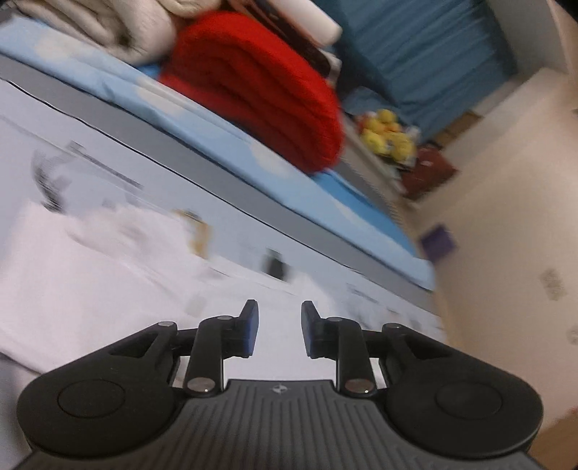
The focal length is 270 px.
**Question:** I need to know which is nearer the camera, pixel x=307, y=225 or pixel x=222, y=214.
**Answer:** Pixel x=222, y=214.

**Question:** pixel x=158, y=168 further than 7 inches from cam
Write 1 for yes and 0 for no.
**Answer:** 1

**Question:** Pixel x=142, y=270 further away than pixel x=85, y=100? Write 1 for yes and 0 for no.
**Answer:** 0

